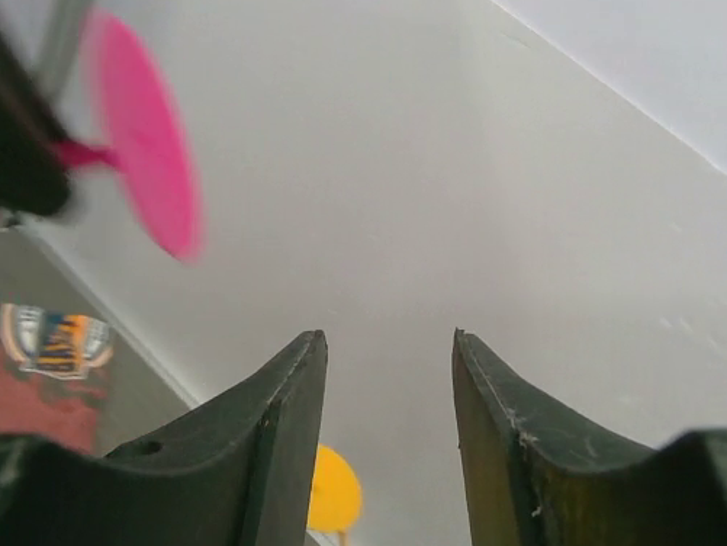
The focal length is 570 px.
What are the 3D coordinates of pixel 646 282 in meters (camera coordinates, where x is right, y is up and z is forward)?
(0.245, -0.008, 0.478)

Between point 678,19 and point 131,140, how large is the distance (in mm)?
447

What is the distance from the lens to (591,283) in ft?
1.641

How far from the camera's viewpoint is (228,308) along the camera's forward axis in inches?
27.94

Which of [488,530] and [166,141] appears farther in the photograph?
[166,141]

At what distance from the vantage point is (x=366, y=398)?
639 mm

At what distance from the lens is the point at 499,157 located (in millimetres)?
520

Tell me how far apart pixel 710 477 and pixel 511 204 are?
50.9 centimetres

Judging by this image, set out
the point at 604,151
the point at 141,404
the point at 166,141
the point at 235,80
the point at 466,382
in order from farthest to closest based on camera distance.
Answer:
1. the point at 141,404
2. the point at 235,80
3. the point at 604,151
4. the point at 166,141
5. the point at 466,382

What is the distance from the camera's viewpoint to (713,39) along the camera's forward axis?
424 mm

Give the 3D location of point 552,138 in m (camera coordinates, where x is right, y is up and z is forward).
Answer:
(0.167, 0.119, 0.495)

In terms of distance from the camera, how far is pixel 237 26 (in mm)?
627

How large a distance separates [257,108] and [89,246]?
0.347 metres

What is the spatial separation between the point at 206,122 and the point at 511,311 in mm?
408

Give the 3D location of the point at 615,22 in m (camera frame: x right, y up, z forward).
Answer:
(0.208, 0.206, 0.454)

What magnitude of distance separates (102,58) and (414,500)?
0.585m

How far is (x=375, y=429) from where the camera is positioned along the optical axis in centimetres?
64.2

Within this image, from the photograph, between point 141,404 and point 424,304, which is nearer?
point 424,304

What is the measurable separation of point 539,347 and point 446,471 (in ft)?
0.585

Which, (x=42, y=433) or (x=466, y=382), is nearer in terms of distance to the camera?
(x=466, y=382)

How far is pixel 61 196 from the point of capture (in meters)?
0.175

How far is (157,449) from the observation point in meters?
0.074

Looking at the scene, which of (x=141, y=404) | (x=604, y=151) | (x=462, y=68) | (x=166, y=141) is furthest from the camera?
(x=141, y=404)
